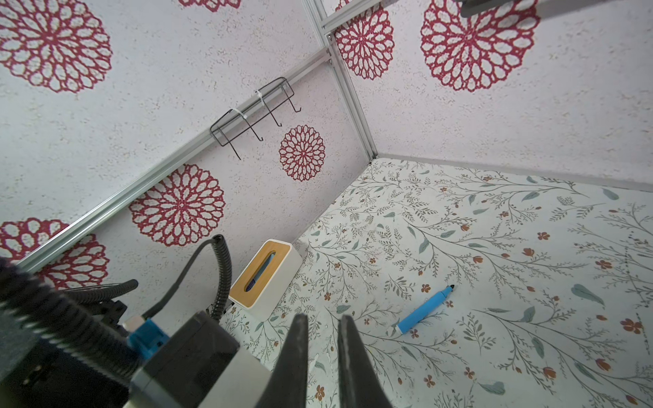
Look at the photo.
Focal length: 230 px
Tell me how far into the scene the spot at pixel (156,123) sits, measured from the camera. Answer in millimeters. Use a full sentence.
Along the camera's viewing axis, the spot at pixel (156,123) is 523 mm out.
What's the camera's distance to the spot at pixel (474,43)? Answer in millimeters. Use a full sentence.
The distance between the lens and the spot at pixel (474,43) is 450 mm.
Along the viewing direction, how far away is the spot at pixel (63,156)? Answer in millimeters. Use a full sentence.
In camera coordinates, the spot at pixel (63,156) has a depth of 454 mm.
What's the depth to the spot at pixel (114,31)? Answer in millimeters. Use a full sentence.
Along the camera's viewing axis, the spot at pixel (114,31) is 455 mm out.
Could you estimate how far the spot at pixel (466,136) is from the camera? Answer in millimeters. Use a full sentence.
In camera coordinates, the spot at pixel (466,136) has a depth of 582 mm.
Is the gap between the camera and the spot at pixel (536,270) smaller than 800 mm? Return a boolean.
True
